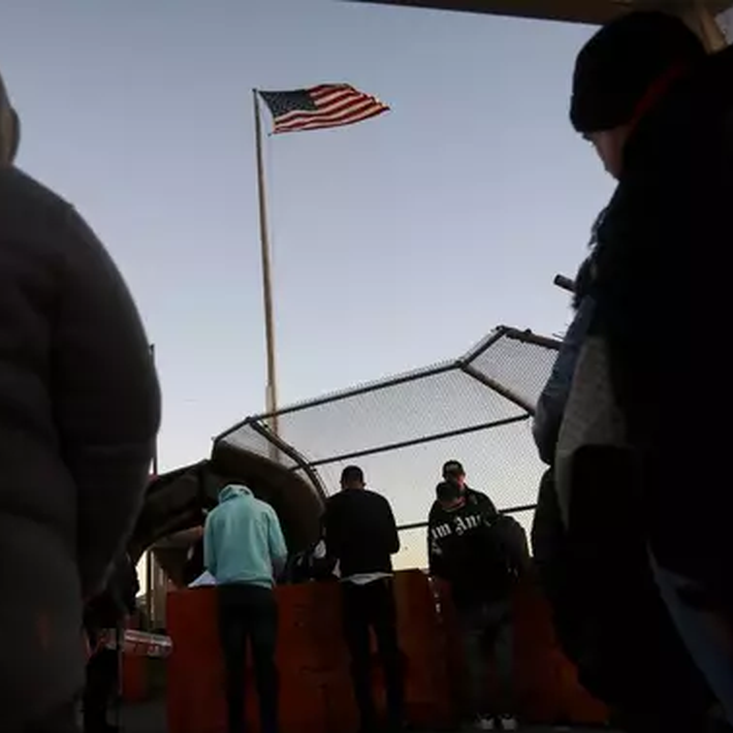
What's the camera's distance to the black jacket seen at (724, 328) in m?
Estimated at 1.94 meters.
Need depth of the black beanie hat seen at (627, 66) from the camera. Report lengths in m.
I'd say 2.17 meters.
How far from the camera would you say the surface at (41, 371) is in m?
The surface at (41, 371) sits about 2.11 meters away.
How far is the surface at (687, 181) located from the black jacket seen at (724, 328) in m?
approx 0.21 meters
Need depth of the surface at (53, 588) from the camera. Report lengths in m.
Approximately 2.04 meters.
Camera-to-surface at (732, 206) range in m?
About 1.93 meters.
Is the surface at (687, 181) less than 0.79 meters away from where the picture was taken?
no
